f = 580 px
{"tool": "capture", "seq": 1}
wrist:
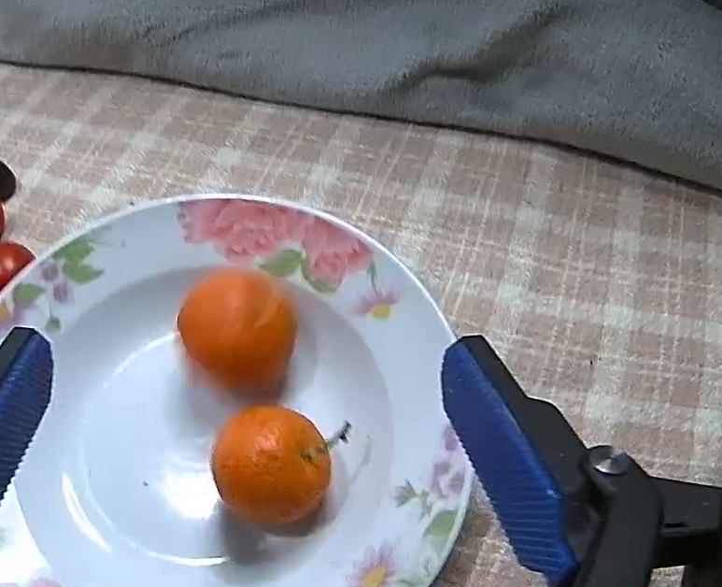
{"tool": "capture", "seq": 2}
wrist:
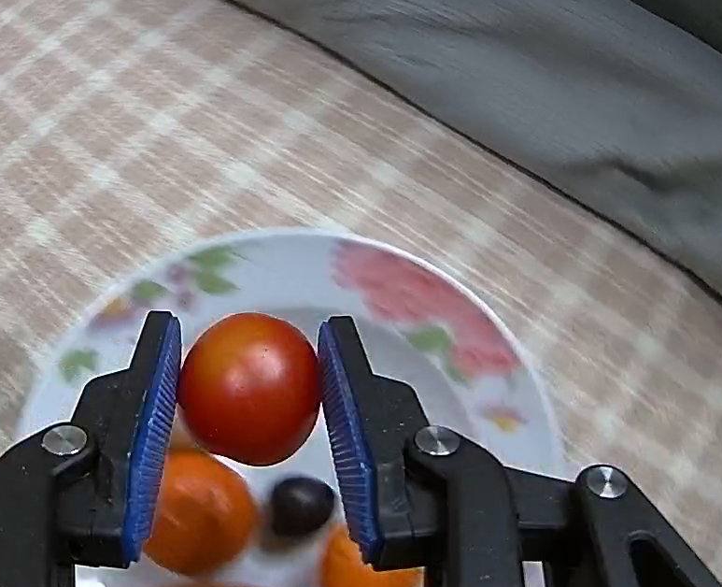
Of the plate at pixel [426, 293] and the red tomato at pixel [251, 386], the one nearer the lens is the red tomato.
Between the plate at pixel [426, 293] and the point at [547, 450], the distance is 7 cm.
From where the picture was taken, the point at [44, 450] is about 7 cm away.
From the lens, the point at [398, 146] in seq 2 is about 26 cm away.
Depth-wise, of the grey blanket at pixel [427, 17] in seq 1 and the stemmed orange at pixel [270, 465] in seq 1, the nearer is the stemmed orange.
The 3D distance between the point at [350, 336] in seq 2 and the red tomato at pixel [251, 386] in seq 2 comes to 2 cm.
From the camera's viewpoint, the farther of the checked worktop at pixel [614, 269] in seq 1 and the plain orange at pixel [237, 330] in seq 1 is the checked worktop.
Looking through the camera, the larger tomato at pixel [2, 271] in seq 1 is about 20 cm away.
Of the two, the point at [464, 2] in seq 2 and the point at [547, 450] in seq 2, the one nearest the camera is the point at [547, 450] in seq 2.
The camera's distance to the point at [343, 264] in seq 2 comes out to 20 cm.
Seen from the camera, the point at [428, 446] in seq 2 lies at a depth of 9 cm.
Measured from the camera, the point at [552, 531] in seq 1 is 8 cm away.
